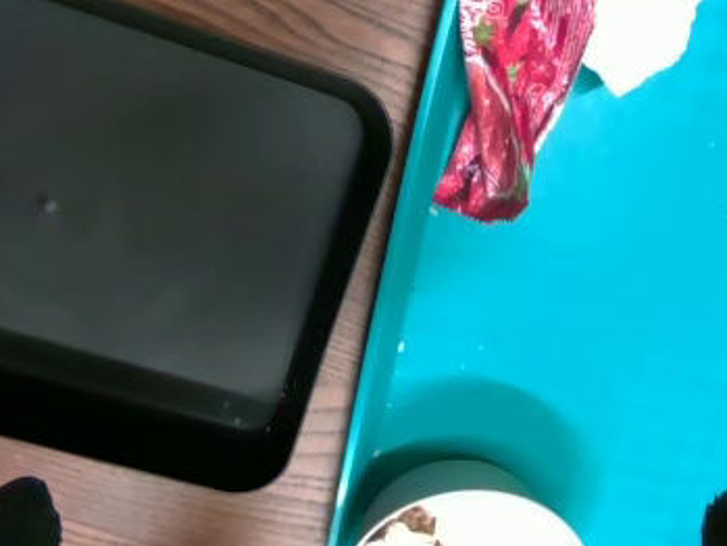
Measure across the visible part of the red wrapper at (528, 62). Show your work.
True span: about 4.6 cm
Endpoints: (463, 56), (577, 68)
Apparent span = sqrt((577 - 463)^2 + (68 - 56)^2) = 115 px
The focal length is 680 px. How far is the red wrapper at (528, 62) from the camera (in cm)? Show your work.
Depth = focal length * true span / apparent span = 680 * 4.6 / 115 = 27.2 cm
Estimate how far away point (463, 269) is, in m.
0.318
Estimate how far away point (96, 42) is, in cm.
27.8
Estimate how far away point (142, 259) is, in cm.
30.7
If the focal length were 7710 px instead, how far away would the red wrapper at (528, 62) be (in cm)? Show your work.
Depth = focal length * true span / apparent span = 7710 * 4.6 / 115 = 308.4 cm
